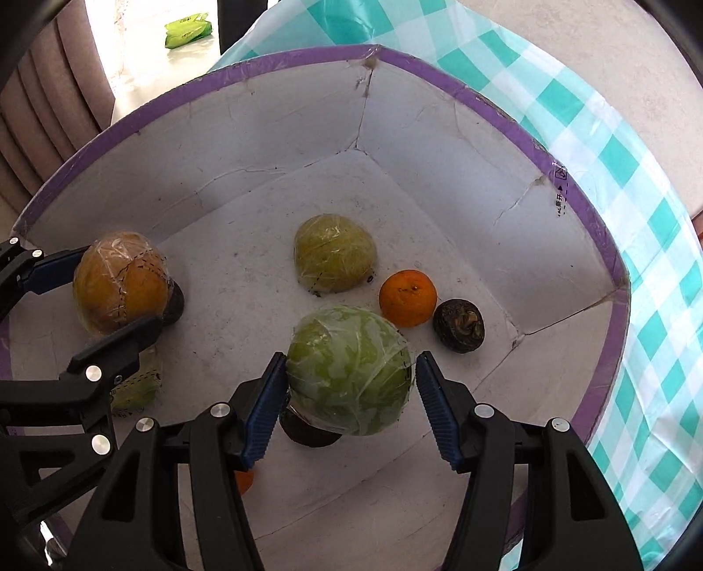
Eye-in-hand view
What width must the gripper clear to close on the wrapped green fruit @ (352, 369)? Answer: Roughly 5 centimetres.
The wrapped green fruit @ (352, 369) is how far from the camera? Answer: 10 centimetres or so.
